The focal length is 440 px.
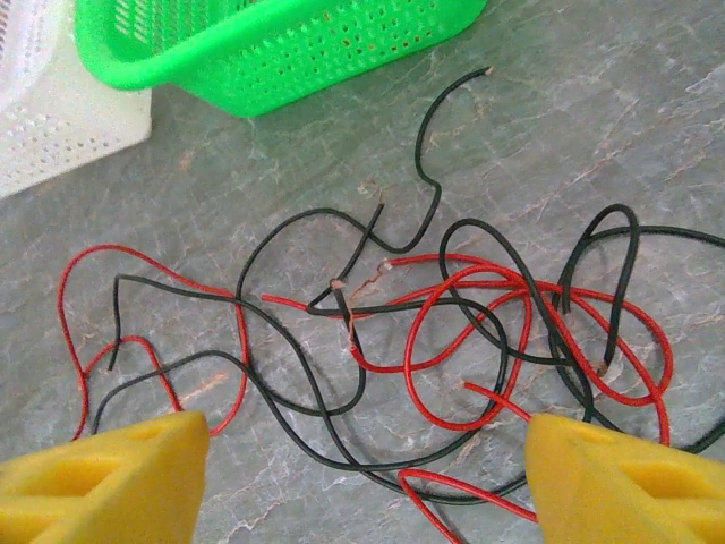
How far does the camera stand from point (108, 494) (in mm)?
61

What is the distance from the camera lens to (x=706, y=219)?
0.656 feet

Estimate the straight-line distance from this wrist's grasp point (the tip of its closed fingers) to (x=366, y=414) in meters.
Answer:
0.15

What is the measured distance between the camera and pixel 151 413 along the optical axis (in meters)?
0.29

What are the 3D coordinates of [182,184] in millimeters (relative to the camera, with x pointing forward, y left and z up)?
(331, 138, 63)

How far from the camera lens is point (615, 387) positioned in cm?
19.7

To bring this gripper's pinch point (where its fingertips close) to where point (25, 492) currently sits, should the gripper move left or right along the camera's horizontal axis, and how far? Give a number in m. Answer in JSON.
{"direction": "left", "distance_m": 0.050}

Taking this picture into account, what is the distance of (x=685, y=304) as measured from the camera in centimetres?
19.5

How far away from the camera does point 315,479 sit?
23.7 cm

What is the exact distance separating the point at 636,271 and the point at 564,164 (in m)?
0.07

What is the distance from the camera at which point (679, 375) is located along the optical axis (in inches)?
7.45

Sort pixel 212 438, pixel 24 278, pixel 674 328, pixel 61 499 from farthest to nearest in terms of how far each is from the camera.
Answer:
pixel 24 278
pixel 212 438
pixel 674 328
pixel 61 499

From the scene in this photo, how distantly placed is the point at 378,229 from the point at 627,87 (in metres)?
0.15

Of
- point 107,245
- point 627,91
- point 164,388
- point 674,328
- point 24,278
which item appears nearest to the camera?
point 674,328

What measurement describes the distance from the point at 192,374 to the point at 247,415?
0.167 feet

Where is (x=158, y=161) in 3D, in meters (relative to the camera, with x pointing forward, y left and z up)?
(0.348, 0.165, 0.084)

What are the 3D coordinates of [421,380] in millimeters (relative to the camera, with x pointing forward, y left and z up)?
(230, -28, -58)

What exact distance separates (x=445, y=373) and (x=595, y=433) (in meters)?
0.15

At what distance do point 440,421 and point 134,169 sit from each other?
310 mm

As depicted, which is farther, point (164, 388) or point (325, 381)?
point (164, 388)

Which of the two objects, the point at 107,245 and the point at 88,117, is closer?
the point at 88,117

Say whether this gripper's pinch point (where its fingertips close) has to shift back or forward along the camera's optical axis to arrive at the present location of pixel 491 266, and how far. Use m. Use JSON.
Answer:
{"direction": "forward", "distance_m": 0.128}

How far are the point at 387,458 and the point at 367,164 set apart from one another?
16.9cm

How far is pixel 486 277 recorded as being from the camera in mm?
231

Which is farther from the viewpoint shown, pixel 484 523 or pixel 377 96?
pixel 377 96

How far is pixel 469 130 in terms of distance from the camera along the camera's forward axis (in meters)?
0.26

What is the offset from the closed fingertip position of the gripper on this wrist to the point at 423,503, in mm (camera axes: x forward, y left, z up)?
(115, -26, -76)
